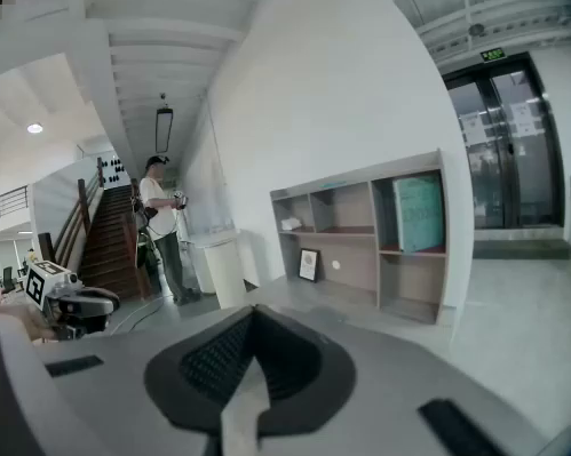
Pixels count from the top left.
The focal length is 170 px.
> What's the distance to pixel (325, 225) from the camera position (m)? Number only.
0.93
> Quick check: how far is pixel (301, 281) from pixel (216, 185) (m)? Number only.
1.67
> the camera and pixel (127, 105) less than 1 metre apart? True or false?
false
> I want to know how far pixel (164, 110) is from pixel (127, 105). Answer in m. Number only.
0.66
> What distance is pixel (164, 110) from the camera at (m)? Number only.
1.35
